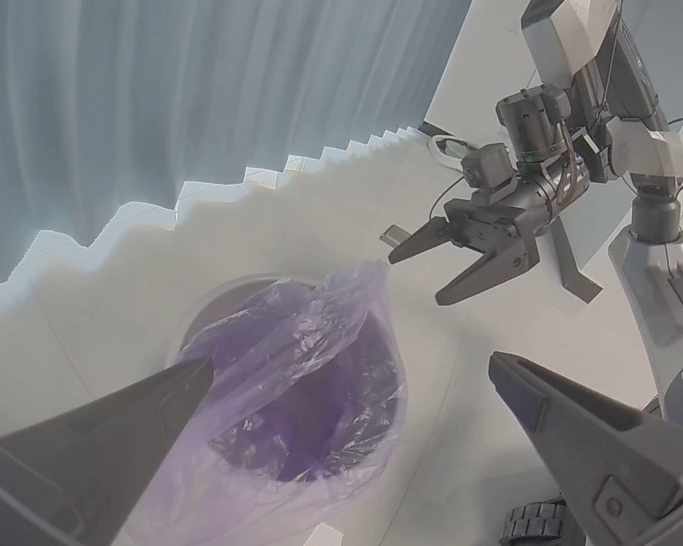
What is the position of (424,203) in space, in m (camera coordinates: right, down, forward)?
(0.337, -0.272, 1.144)

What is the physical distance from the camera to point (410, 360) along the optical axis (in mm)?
613

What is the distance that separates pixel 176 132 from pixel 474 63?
1960 mm

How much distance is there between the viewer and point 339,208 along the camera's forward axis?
3.016 feet

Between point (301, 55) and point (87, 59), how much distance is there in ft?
1.769

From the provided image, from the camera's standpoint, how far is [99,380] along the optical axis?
38.1cm

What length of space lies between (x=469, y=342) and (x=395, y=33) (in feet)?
3.741

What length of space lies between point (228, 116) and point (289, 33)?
0.269m

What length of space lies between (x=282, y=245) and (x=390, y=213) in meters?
0.435

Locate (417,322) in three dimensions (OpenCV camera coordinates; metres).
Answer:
(0.176, 0.118, 0.691)

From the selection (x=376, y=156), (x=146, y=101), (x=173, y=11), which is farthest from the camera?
(x=376, y=156)

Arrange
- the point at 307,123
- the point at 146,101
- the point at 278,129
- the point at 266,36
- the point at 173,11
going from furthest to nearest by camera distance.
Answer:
1. the point at 307,123
2. the point at 278,129
3. the point at 266,36
4. the point at 146,101
5. the point at 173,11

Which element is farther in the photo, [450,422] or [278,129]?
[278,129]

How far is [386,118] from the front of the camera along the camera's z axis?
1.378 m

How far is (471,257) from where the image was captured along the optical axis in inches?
38.35

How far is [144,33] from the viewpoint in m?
0.357

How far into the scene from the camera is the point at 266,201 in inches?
32.62

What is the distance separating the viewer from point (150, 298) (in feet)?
1.683

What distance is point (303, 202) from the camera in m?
0.882

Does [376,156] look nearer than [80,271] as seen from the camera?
No

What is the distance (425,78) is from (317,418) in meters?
1.829

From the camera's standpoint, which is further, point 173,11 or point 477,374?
point 477,374

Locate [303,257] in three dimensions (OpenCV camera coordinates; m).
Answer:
(-0.093, -0.037, 0.724)
